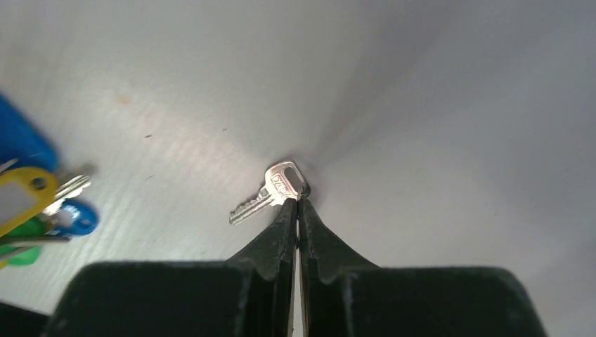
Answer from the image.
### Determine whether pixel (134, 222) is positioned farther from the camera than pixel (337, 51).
Yes

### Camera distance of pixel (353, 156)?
16.2 centimeters

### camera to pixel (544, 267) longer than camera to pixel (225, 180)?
Yes

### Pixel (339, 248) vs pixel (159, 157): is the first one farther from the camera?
No

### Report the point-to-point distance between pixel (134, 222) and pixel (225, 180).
5.8 centimeters

